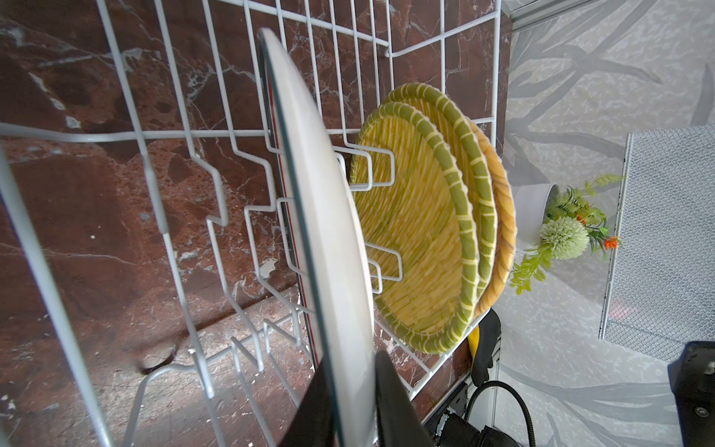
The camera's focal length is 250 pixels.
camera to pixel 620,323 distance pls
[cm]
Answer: The camera is 47.2cm from pixel 620,323.
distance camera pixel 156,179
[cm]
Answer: Estimated at 16.9cm.
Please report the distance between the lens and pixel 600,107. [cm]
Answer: About 50.7cm.
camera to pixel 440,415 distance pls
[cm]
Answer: 48.3cm, roughly.
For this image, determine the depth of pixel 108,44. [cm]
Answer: About 14.8cm from the camera.
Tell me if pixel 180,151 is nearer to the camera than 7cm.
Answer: no
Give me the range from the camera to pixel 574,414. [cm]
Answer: Somewhere near 59.9cm.
